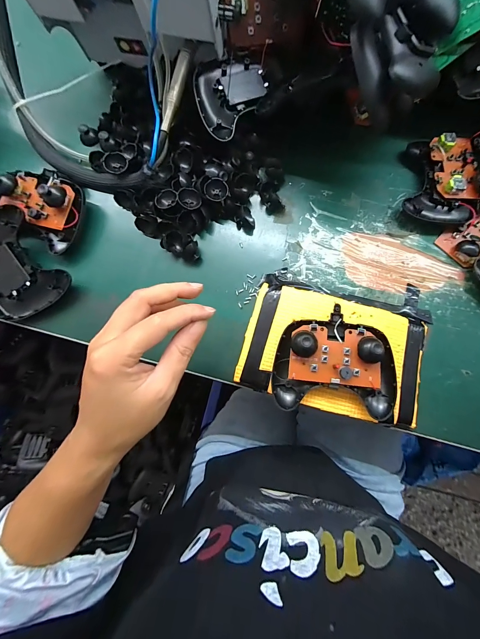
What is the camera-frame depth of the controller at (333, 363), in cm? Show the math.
Opposite edges: (272, 373), (395, 374)
True span across the view ≈ 12.4 cm
Span in the image = √((395 - 272)² + (374 - 373)²) = 123 px
Focal length ≈ 280 px
Distance from the camera = focal length · true span / span in the image = 280 · 12.4 / 123 = 28.2 cm
